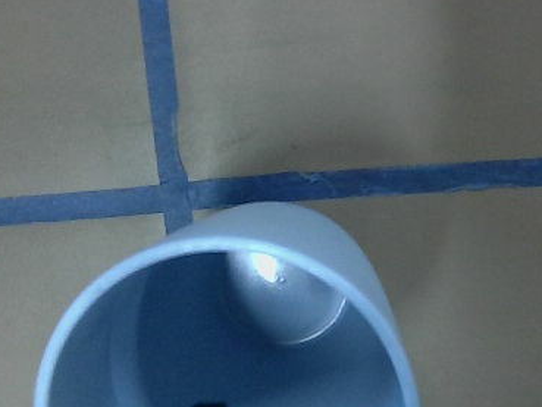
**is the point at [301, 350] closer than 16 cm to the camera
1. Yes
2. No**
2.

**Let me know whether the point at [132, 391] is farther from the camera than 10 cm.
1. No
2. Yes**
2.

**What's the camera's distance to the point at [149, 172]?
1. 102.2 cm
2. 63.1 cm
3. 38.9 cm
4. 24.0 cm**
4.

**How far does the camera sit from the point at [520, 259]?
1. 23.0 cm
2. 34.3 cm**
1.

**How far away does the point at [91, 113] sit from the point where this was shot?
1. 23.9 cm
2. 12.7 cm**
1.

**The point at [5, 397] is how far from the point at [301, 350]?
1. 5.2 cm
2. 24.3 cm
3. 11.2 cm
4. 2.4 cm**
3.

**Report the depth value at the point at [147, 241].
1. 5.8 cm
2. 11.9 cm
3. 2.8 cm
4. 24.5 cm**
4.

